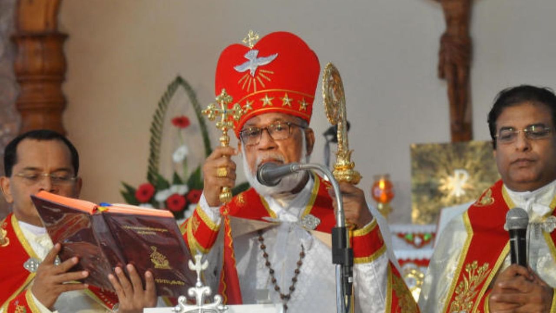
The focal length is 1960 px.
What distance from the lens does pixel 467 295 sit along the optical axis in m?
7.78

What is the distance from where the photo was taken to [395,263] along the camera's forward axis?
7967mm

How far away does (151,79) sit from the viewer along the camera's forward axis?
1914 cm

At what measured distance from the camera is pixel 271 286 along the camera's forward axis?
829cm

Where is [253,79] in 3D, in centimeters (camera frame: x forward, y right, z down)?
(850, -11, -34)

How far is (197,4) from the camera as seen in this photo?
62.4 feet

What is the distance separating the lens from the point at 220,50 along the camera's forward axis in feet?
61.3

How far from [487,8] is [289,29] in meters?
2.12

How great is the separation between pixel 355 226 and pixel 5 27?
11.1 m

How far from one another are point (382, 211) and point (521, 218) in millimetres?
9793

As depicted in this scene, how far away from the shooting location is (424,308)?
315 inches

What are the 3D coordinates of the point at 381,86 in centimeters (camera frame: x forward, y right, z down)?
(1785, 94, -64)

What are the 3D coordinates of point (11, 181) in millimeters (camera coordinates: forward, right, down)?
(8630, -1174, 108)

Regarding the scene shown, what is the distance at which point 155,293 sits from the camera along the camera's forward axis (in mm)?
7368

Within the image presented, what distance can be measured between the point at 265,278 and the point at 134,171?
10970 mm

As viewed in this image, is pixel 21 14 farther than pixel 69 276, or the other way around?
pixel 21 14

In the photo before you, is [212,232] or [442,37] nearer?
[212,232]

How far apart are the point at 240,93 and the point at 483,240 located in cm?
128

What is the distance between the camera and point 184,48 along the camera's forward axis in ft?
62.3

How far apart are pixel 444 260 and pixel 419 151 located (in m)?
9.19

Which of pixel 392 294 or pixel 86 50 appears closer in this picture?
pixel 392 294
